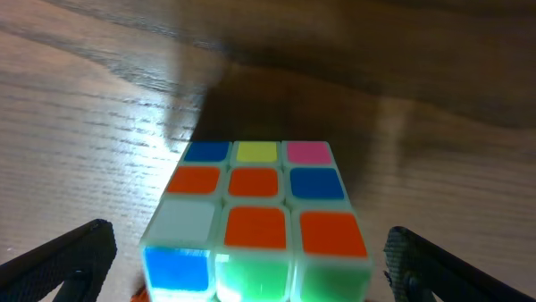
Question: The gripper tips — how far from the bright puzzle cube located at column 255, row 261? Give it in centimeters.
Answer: about 2.8 centimetres

